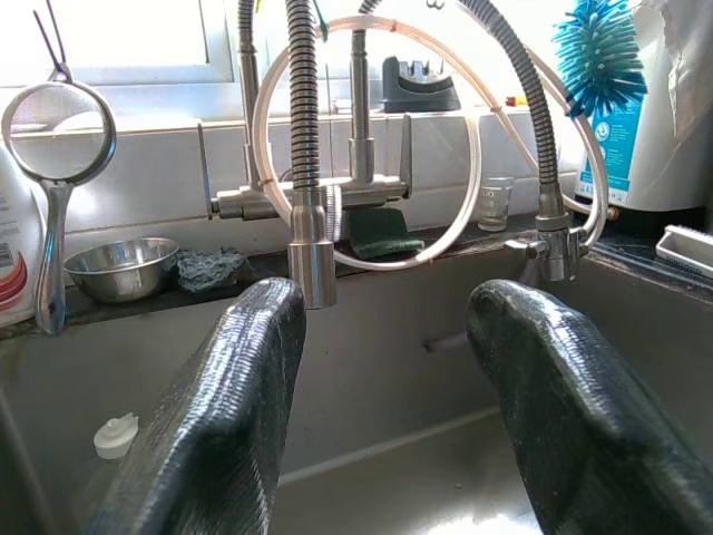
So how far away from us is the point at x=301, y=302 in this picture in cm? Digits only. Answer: 9.6
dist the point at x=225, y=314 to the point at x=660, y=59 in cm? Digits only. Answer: 49.0
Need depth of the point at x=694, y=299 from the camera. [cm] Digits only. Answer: 35.3
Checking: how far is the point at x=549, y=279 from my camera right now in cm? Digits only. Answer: 35.9
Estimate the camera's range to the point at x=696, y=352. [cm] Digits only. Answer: 35.6
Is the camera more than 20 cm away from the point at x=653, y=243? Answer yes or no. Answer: yes
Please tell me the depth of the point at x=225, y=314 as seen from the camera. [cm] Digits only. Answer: 7.7
